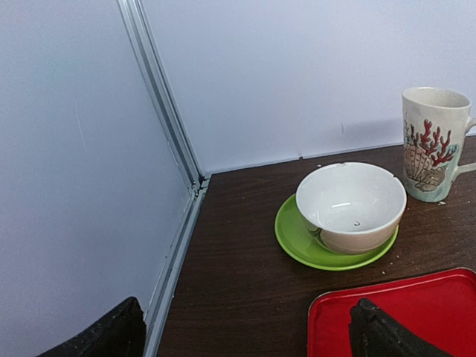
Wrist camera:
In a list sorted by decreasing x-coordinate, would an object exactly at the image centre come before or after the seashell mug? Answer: after
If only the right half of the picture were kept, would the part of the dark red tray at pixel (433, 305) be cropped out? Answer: no
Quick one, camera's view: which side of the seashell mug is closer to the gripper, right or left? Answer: left
